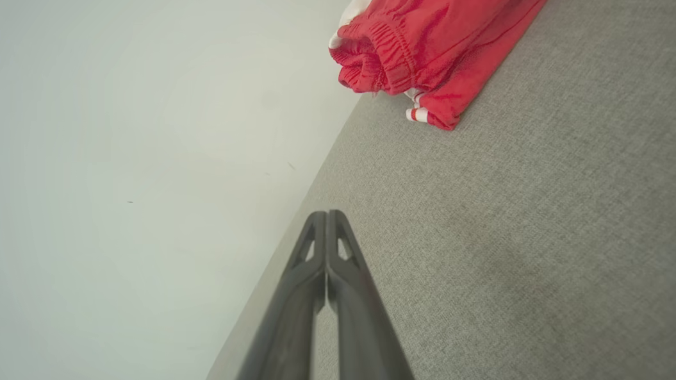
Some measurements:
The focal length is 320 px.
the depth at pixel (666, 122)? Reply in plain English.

The camera is 12.3 cm from pixel (666, 122).

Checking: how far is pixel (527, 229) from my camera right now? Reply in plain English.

Close to 15.5 cm.

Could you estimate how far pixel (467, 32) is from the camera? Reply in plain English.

I'd say 21.5 cm.

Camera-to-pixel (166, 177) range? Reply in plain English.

The camera is 57.7 cm from pixel (166, 177).

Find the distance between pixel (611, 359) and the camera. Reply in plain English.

10.8 cm or so.

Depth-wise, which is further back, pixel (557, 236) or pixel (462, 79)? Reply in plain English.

Pixel (462, 79).

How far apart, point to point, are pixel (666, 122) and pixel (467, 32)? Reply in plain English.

12.9 cm

